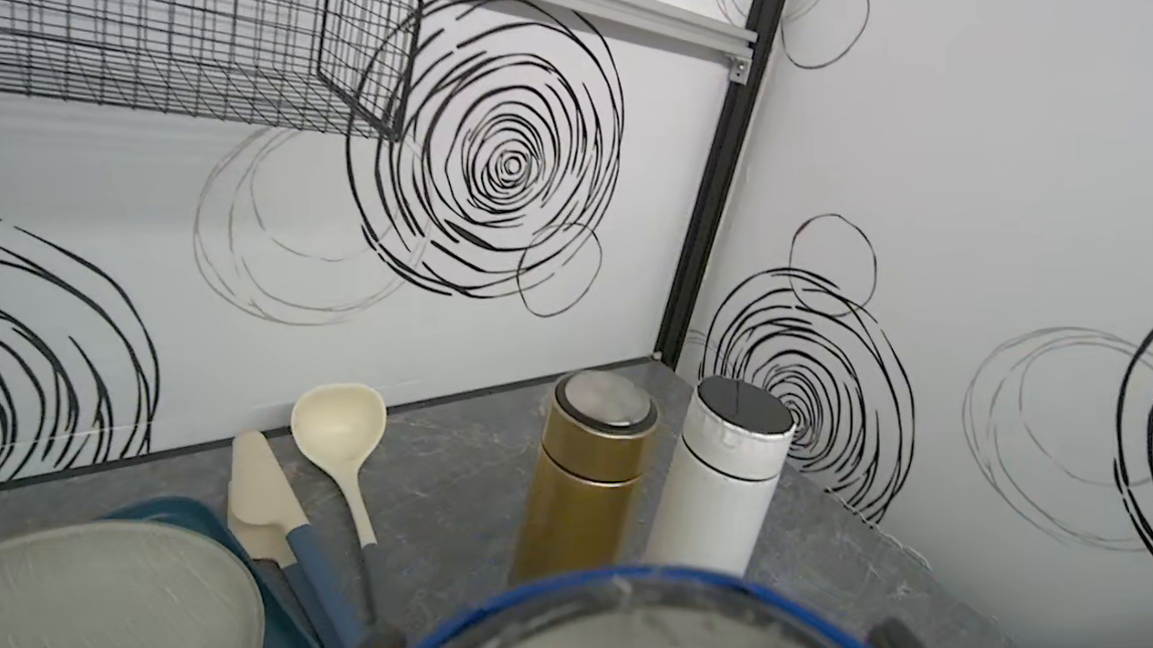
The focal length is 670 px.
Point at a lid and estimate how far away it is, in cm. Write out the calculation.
Pixel: (736, 415)
Edges: (688, 411), (790, 447)
Size in pixels = sqrt((790 - 688)^2 + (447 - 411)^2) = 108 px
True size ≈ 6.0 cm
Depth = focal length * true size / size in pixels = 670 * 6.0 / 108 = 37.2 cm
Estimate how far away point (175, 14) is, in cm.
47.7
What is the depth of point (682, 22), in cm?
75.3
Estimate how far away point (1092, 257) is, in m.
0.62
